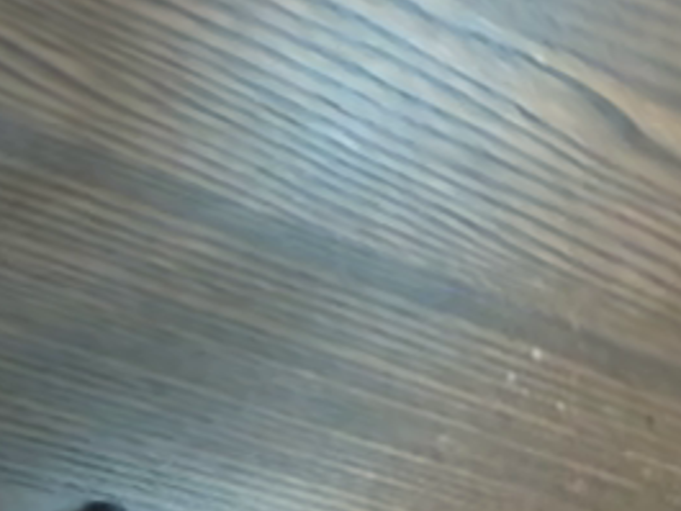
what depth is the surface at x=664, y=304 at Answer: roughly 25.5 centimetres
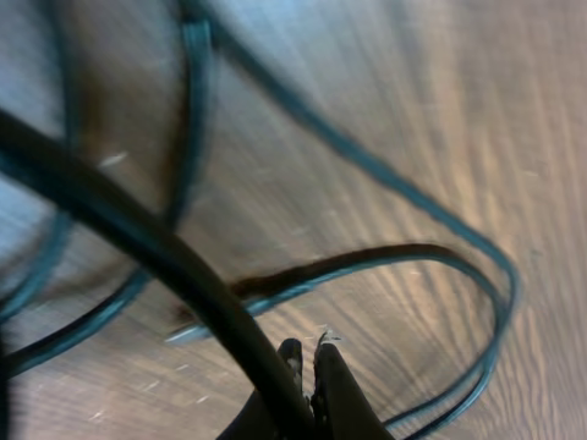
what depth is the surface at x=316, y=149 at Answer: roughly 10.4 centimetres
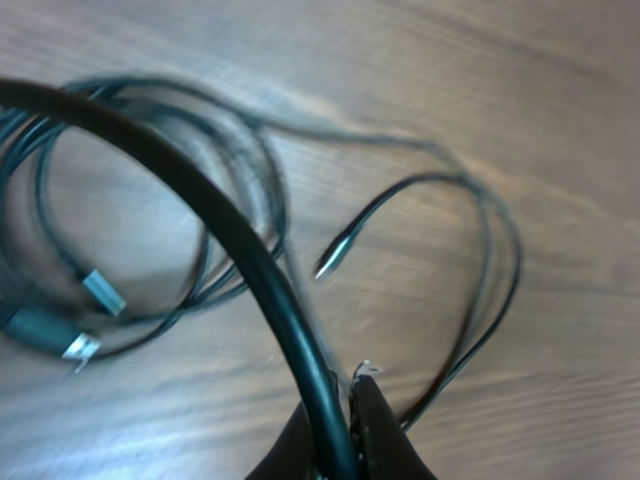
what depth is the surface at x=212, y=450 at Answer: roughly 25.5 centimetres
